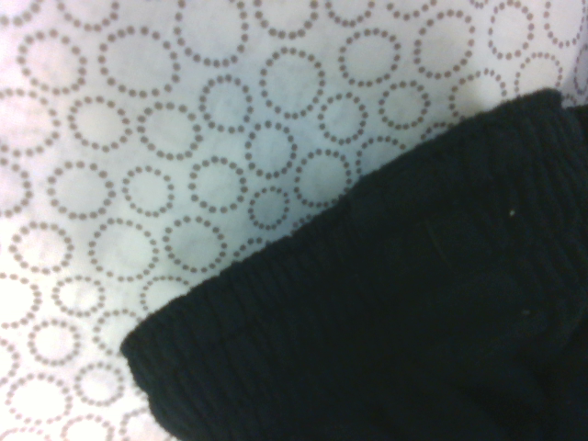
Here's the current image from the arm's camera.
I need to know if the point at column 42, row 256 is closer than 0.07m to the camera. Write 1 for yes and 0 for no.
0
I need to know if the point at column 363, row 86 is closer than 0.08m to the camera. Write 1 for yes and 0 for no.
0
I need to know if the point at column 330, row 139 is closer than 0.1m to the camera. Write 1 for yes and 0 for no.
0
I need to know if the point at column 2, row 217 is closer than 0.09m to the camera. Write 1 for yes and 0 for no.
0
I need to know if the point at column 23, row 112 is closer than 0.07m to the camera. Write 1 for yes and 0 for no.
0
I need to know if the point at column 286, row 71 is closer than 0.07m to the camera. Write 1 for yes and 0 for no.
0
